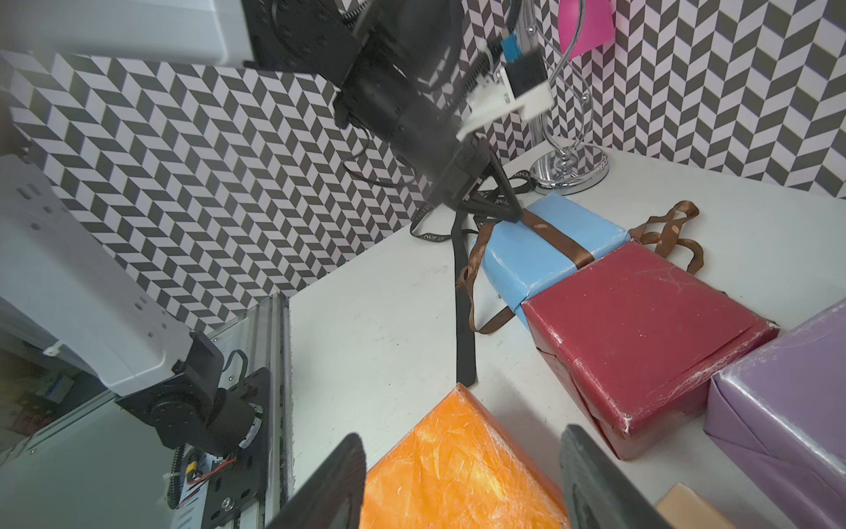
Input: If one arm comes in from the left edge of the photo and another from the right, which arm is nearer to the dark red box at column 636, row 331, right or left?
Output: right
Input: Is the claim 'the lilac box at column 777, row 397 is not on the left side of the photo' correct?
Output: yes
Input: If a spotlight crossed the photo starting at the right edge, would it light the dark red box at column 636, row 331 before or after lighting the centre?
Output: before
